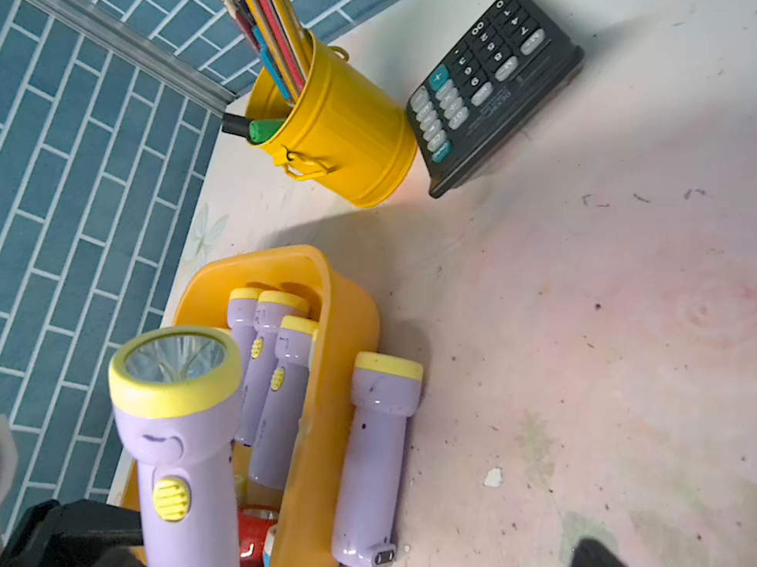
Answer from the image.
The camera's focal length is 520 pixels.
the on-screen vertical direction for getting the shallow orange-yellow plastic tray at (299, 525) to the lilac flashlight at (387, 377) is up
As seen in the photo, from the gripper the lilac flashlight is off to the right.
To avoid the shallow orange-yellow plastic tray at (299, 525), the gripper should sidestep right.
